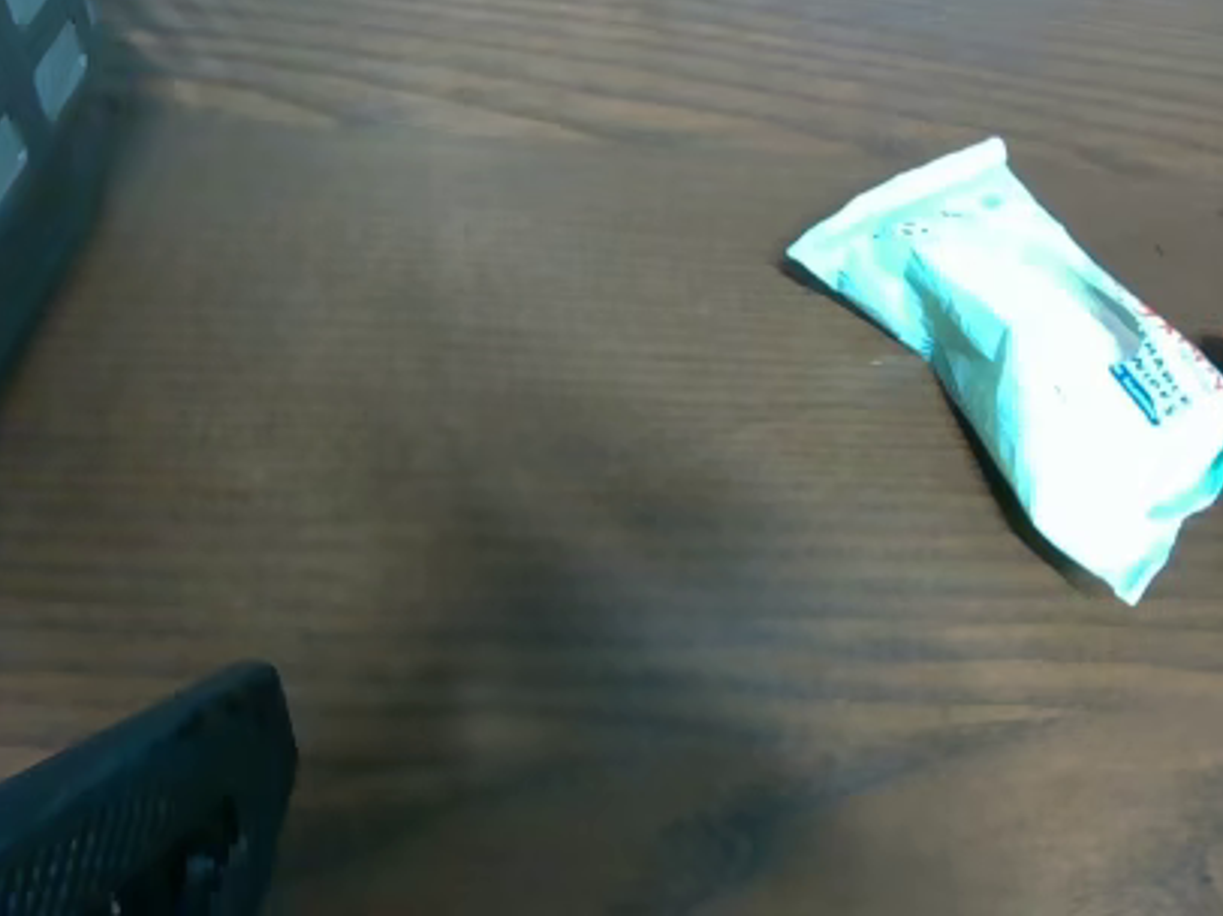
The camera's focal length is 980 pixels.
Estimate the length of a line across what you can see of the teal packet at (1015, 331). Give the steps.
Actual span: about 11.7 cm
Opposite edges: (879, 188), (1188, 513)
Span in pixels = sqrt((1188 - 879)^2 + (513 - 188)^2) = 448 px
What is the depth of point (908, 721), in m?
0.210
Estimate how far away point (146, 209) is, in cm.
24.6
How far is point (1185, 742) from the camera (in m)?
0.220
